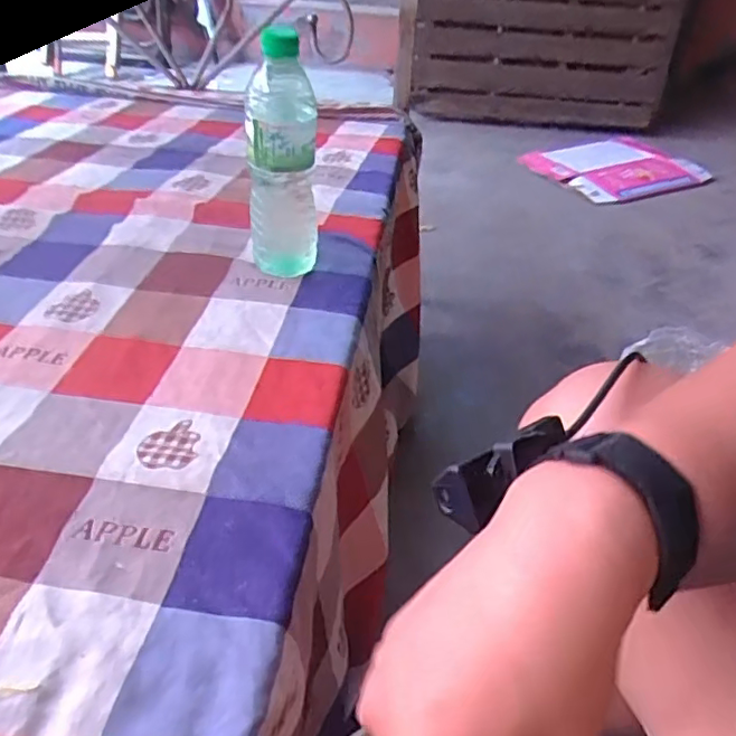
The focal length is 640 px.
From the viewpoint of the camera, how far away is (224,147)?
0.873 meters

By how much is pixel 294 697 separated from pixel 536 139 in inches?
82.07

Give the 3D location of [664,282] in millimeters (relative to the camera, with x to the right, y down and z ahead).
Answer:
(699, -201, 1498)

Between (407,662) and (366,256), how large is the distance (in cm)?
50.2

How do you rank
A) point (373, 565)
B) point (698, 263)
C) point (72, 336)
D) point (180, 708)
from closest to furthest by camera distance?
point (180, 708) < point (72, 336) < point (373, 565) < point (698, 263)

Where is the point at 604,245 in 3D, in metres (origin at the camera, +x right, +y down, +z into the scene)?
(0.601, -0.311, 1.617)

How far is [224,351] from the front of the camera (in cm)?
53.1

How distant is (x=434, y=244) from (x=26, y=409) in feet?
3.793

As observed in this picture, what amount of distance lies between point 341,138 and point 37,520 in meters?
0.739

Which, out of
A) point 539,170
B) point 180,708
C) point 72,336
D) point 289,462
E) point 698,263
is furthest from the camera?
point 539,170

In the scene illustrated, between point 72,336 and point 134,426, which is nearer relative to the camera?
point 134,426

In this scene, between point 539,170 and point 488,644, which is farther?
point 539,170

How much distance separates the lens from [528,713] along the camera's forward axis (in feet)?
0.651

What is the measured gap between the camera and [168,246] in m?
0.659

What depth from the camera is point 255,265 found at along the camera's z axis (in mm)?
640

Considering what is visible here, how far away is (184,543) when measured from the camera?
1.253 ft

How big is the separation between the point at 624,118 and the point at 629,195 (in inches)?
24.79

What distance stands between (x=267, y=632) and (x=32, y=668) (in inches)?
4.57

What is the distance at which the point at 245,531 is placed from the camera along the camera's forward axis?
387 millimetres

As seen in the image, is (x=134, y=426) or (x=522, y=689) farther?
(x=134, y=426)

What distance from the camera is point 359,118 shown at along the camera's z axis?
39.56 inches

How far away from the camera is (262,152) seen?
545 millimetres

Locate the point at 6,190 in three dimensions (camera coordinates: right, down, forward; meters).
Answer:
(-0.488, -0.239, 0.859)
